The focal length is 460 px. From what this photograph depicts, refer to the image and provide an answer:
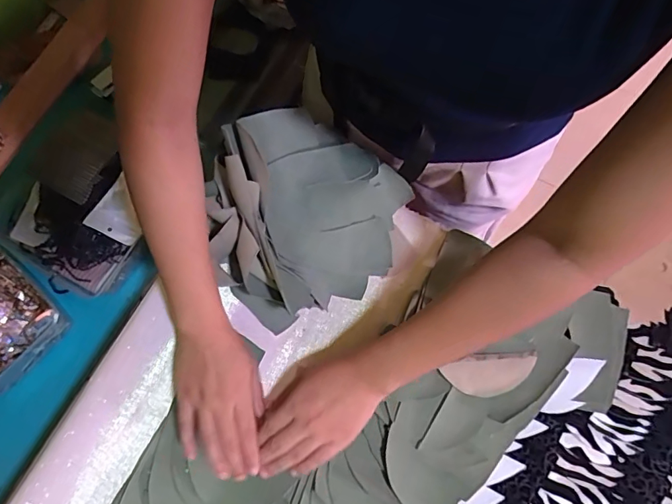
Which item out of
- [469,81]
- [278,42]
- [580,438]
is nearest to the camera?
[469,81]

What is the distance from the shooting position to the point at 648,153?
26.8 centimetres

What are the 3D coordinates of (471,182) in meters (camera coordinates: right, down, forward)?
(0.167, -0.086, 0.591)

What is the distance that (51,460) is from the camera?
0.441 metres

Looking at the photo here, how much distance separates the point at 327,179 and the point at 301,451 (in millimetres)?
288

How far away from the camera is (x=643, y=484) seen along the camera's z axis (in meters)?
0.483

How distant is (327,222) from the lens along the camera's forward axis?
51.6 centimetres

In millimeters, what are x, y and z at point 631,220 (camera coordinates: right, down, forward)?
(175, -19, 291)

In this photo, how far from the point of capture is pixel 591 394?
486 mm

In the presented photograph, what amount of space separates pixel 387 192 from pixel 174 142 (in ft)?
0.868

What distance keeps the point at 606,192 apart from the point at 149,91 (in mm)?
316

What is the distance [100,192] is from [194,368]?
302mm

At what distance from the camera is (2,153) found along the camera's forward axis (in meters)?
0.418

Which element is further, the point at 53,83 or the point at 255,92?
the point at 255,92

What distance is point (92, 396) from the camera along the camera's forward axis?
1.508 feet

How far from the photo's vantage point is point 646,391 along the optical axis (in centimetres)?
50.0

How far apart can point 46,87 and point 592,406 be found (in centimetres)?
63.0

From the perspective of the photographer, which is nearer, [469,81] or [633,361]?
[469,81]

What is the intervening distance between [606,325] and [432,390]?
0.199m

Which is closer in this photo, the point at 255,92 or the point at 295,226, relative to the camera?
the point at 295,226

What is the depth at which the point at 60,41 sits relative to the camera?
440 mm

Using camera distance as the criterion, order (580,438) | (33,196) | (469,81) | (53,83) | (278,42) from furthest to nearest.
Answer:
(278,42) > (33,196) > (580,438) > (53,83) > (469,81)

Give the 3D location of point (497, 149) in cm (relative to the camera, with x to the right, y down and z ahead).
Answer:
(17.3, -11.1, 51.6)
